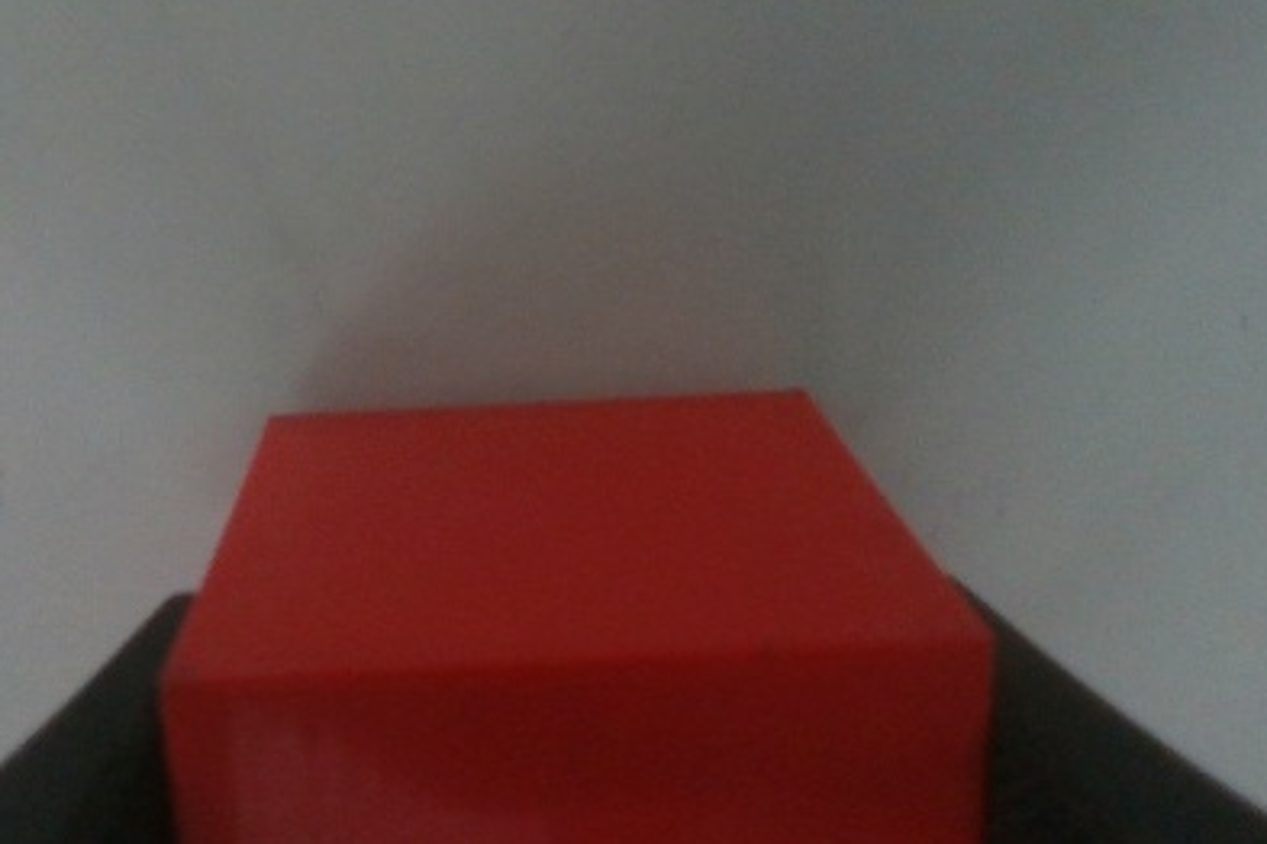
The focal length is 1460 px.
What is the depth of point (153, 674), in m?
0.10
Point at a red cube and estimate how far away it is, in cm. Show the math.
Position in the image: (575, 671)
Edge pixels: (175, 650), (991, 650)
Size in pixels = 991 - 175 = 816 px
Actual size ≈ 5.5 cm
Distance = focal length · actual size / size in pixels = 1460 · 5.5 / 816 = 9.8 cm
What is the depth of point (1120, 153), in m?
0.14
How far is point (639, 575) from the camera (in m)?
0.11
